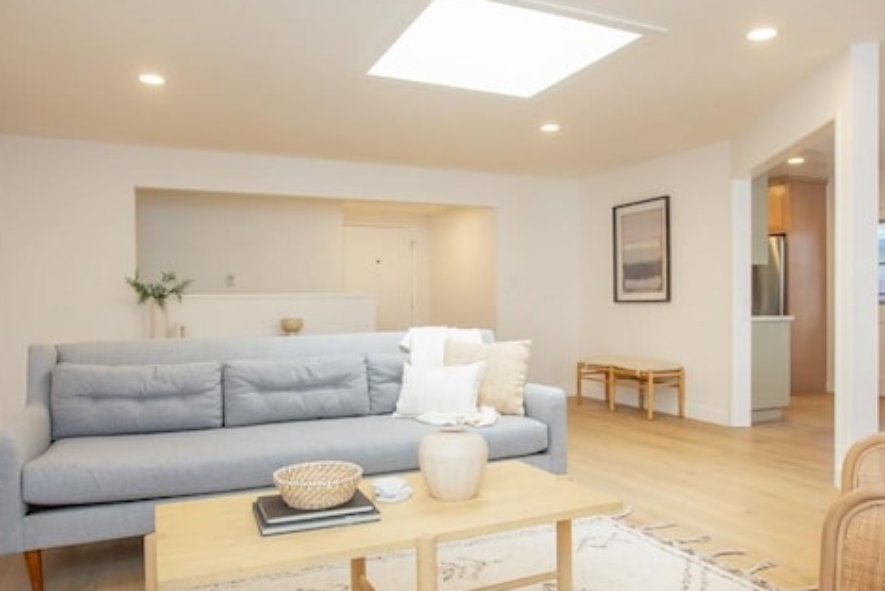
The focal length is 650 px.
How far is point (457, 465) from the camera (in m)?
1.83
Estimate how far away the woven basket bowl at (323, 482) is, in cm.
170.7
